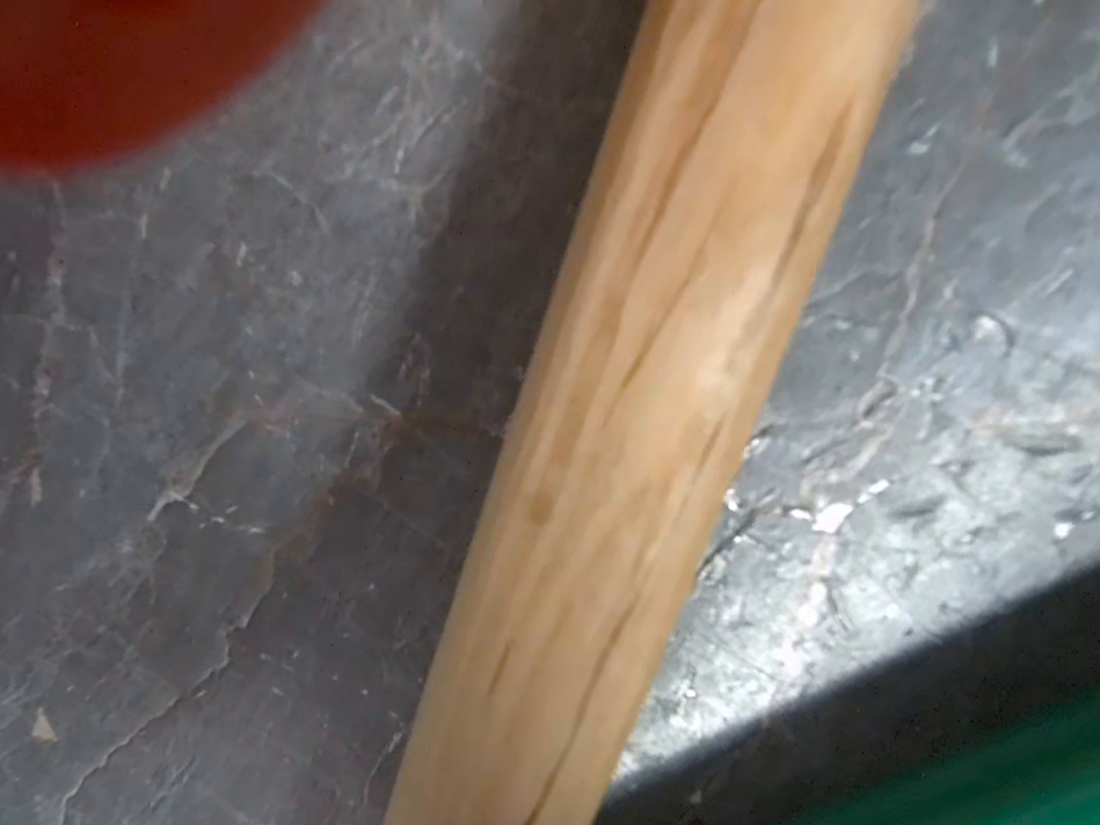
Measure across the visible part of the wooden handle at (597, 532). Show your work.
Actual size ~ 2.5 cm
Opposite edges: (490, 490), (695, 571)
Size in pixels = sqrt((695 - 490)**2 + (571 - 490)**2) = 220 px
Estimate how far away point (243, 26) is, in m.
0.106
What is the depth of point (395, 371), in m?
0.116
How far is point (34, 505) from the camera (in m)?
0.129
